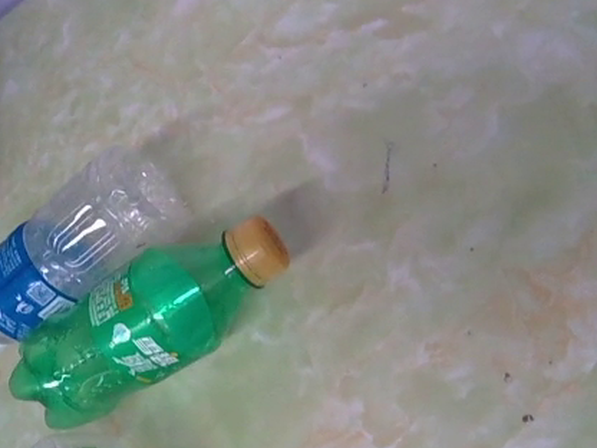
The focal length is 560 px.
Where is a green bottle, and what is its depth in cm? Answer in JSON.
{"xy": [161, 313], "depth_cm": 25.6}
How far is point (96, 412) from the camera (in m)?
0.297
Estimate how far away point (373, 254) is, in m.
0.272
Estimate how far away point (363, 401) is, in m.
0.259
